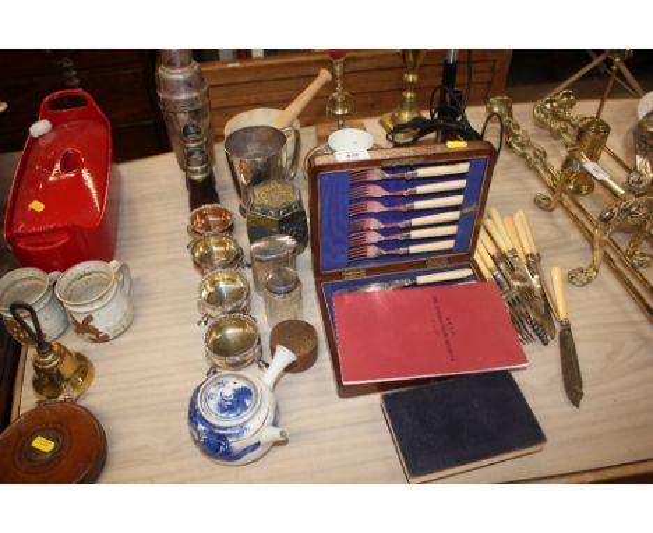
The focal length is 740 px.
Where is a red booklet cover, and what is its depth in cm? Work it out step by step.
Position in the image: (424, 332)
Edge pixels: (336, 335), (514, 329)
Span in the image = √((514 − 336)² + (335 − 329)²) = 178 px
Real span ≈ 24.1 cm
Depth = focal length × real span / span in the image = 740 × 24.1 / 178 = 100.2 cm
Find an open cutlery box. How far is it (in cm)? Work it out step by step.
Position in the image: (417, 244)
Edge pixels: (323, 317), (470, 141)
Span in the image = √((470 − 323)² + (317 − 141)²) = 229 px
Real span ≈ 32.8 cm
Depth = focal length × real span / span in the image = 740 × 32.8 / 229 = 106.0 cm
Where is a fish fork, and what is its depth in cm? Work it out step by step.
Position in the image: (409, 173)
Edge pixels: (349, 177), (468, 168)
Span in the image = √((468 − 349)² + (177 − 168)²) = 119 px
Real span ≈ 16.3 cm
Depth = focal length × real span / span in the image = 740 × 16.3 / 119 = 101.4 cm
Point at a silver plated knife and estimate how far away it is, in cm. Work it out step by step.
Position in the image: (567, 343)
Edge pixels: (556, 267), (576, 406)
Span in the image = √((576 − 556)² + (406 − 267)²) = 140 px
Real span ≈ 18.9 cm
Depth = focal length × real span / span in the image = 740 × 18.9 / 140 = 99.9 cm
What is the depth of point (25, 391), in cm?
99.3
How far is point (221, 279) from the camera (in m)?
1.095
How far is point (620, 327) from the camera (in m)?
1.056
